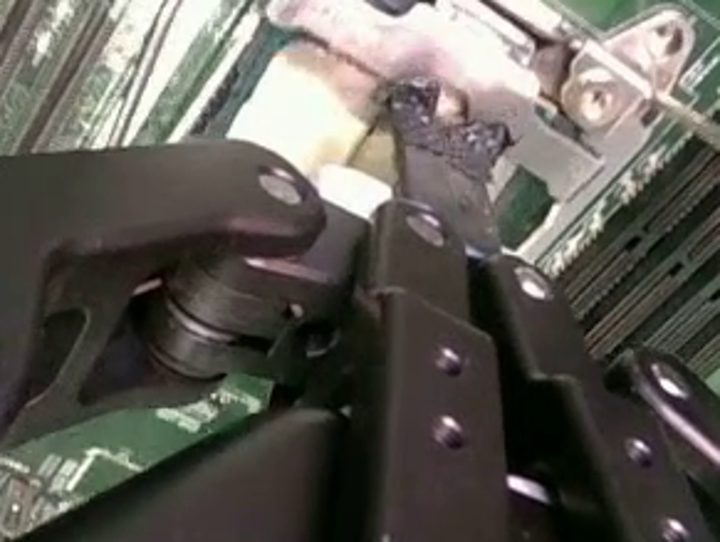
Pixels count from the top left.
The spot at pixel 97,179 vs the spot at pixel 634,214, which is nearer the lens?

spot at pixel 97,179

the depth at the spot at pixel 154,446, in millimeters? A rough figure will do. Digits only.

204

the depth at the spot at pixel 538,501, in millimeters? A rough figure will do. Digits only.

95

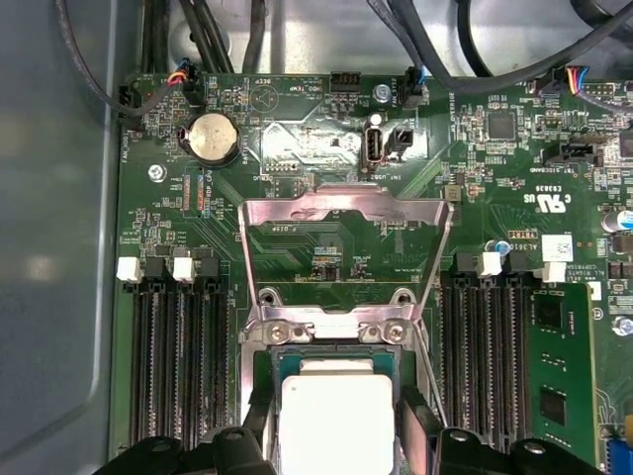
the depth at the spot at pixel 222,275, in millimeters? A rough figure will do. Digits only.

156

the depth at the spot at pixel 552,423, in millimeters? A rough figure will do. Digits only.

143

